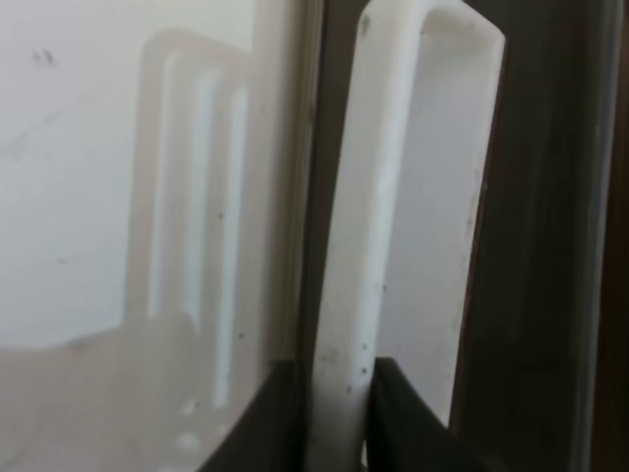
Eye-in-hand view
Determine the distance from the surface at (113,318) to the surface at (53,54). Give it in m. 0.060 metres
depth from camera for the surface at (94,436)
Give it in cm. 14.3 centimetres
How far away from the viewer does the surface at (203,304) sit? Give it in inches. 6.3 inches
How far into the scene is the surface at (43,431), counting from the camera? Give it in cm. 13.4 centimetres
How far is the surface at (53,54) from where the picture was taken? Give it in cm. 12.7 centimetres
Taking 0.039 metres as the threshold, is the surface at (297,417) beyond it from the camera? Yes
